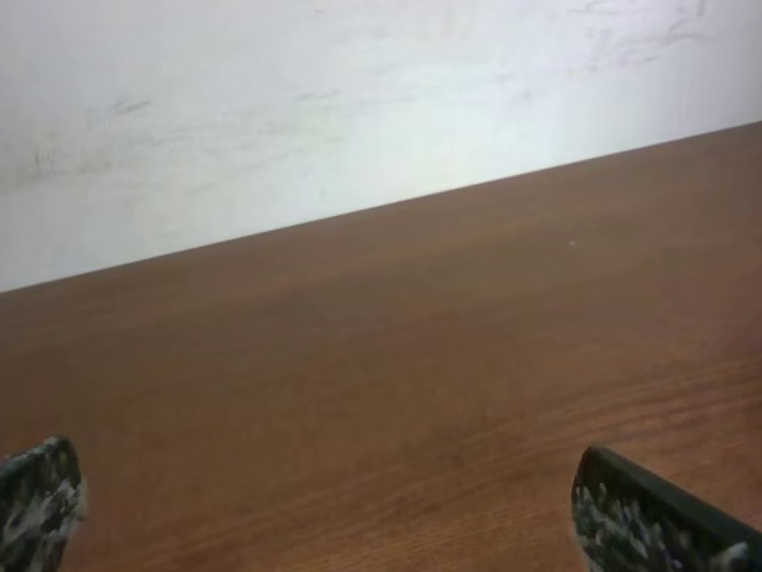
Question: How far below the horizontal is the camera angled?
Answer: 31 degrees.

